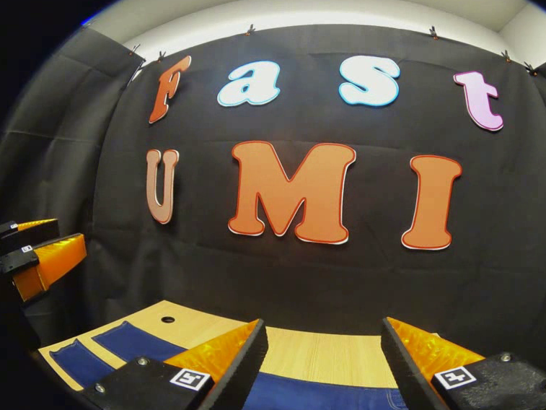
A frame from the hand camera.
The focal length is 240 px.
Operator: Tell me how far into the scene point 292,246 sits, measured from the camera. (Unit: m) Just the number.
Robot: 0.650
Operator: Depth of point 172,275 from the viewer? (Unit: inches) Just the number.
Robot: 31.4
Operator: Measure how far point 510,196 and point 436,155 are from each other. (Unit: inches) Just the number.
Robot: 13.2
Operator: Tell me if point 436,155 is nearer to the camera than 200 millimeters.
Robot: nope
